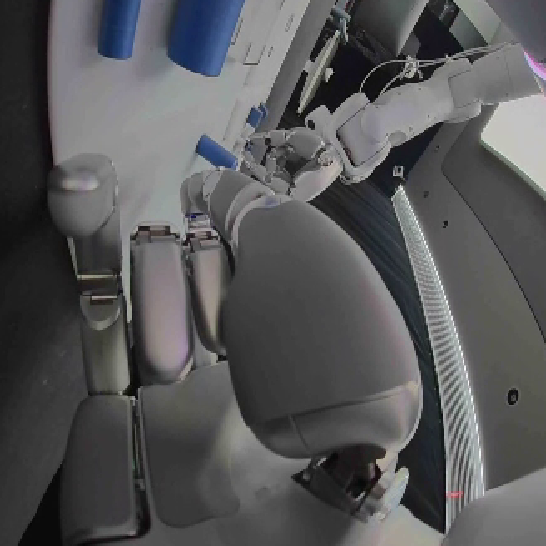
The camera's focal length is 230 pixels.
camera to point (65, 153) distance pls
Measure in cm.
=> roughly 6.3 centimetres
Which is the more faraway one, point (287, 22) or point (132, 222)?
=> point (287, 22)
Which one is closer to the lens, point (392, 255) or point (173, 2), in this image?
=> point (173, 2)
What's the distance to point (383, 238) from the camera position (cm)?
=> roughly 210.5 centimetres
